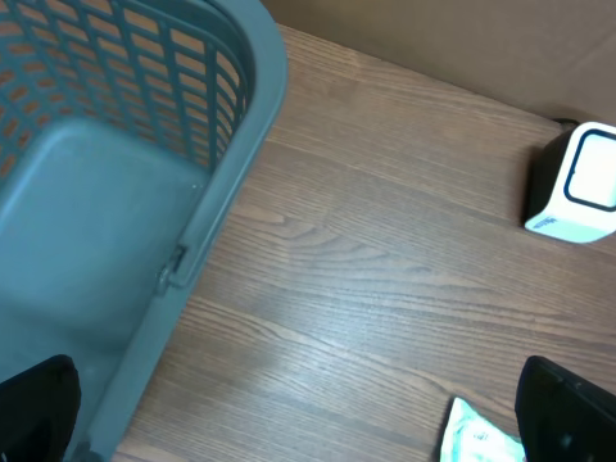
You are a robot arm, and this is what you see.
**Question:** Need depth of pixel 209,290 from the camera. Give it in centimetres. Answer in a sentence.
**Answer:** Pixel 209,290 is at a depth of 47.1 centimetres.

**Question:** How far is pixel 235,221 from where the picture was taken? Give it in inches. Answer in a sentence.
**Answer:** Pixel 235,221 is at a depth of 19.4 inches.

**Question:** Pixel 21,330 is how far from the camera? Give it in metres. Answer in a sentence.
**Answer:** Seen from the camera, pixel 21,330 lies at a depth of 0.428 metres.

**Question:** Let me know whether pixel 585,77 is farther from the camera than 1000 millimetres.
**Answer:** no

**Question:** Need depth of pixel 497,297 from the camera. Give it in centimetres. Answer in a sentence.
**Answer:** The estimated depth of pixel 497,297 from the camera is 51.3 centimetres.

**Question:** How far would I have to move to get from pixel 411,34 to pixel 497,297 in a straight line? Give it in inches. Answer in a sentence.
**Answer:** From pixel 411,34 to pixel 497,297 it is 13.3 inches.

